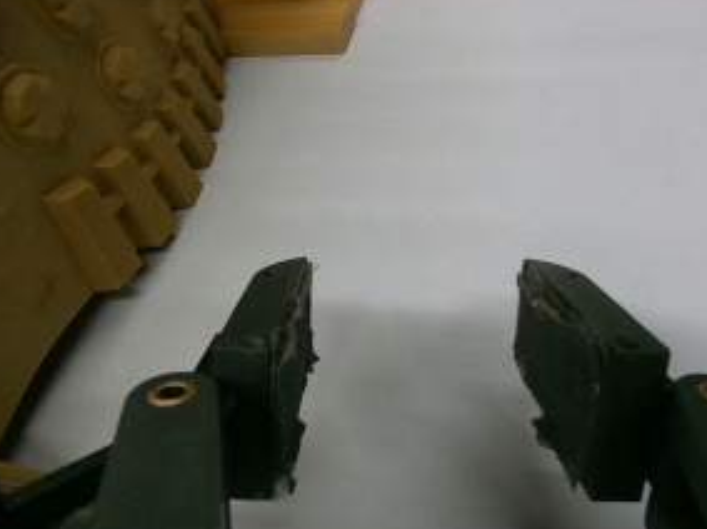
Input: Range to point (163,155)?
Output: 15.5 centimeters.
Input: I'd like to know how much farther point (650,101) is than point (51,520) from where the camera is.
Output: 10.1 centimeters.
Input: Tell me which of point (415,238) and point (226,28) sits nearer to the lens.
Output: Point (415,238).
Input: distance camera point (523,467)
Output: 11.0 centimeters.
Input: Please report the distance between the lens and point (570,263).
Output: 13.6 centimeters.
